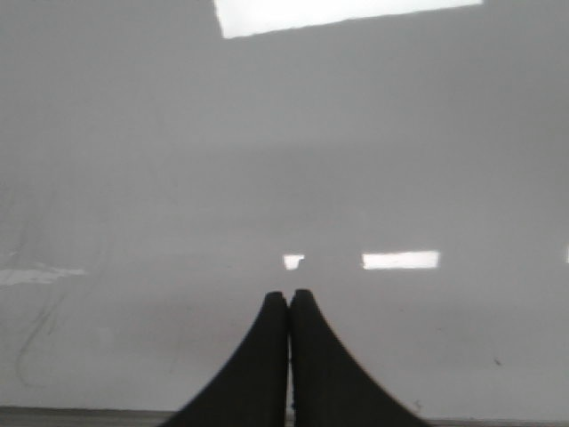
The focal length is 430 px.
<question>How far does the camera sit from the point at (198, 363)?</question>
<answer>Approximately 20.7 cm.</answer>
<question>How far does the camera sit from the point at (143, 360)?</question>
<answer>Approximately 20.9 cm.</answer>
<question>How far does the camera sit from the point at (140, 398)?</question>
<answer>Approximately 20.8 cm.</answer>
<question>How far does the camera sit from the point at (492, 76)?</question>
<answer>Approximately 20.2 cm.</answer>
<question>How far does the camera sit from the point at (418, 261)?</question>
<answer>Approximately 20.0 cm.</answer>
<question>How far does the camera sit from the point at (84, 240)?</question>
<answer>Approximately 21.4 cm.</answer>
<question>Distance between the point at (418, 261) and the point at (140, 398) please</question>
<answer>Approximately 14.6 cm.</answer>
